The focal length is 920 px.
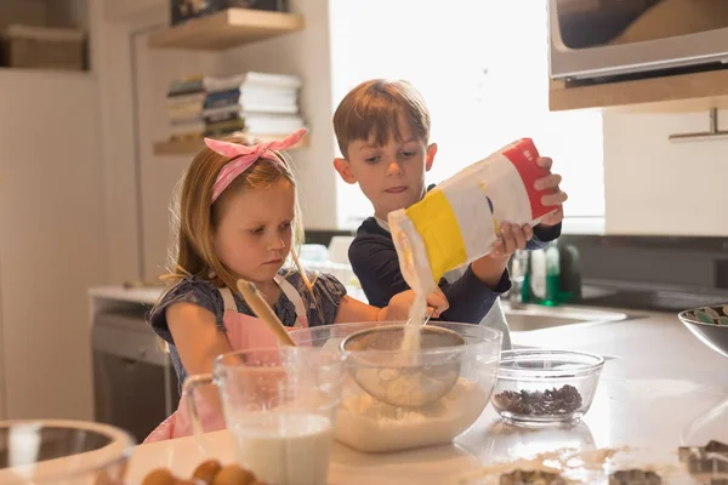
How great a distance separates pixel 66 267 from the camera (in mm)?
4008

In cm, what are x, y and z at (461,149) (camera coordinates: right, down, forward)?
(32, -30, 299)

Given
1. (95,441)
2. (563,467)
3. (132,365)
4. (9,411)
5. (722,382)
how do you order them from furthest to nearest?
(9,411) → (132,365) → (722,382) → (563,467) → (95,441)

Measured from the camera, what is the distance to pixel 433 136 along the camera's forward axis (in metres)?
3.04

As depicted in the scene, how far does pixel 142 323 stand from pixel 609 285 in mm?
1468

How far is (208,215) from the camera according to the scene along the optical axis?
146 cm

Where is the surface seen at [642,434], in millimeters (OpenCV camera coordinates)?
(329, 227, 1089)

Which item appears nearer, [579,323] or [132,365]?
[579,323]

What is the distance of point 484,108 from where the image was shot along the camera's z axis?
2908 millimetres

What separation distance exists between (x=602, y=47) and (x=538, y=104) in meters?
1.15

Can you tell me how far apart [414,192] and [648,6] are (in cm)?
51

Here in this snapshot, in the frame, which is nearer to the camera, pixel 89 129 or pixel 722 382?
pixel 722 382

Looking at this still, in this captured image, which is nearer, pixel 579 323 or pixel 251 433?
pixel 251 433

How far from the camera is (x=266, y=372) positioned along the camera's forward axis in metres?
0.85

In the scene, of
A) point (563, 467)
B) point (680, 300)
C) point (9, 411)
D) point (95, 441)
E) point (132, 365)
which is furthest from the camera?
point (9, 411)

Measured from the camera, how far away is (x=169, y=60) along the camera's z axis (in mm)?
4023

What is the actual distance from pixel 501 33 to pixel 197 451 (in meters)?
2.10

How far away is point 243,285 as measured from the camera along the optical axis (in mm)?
947

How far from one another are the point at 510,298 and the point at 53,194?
88.7 inches

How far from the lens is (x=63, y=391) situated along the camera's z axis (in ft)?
13.0

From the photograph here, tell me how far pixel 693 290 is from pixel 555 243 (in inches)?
17.3

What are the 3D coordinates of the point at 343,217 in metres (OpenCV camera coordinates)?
(-0.07, -0.09, 3.19)

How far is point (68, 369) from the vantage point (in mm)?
3980
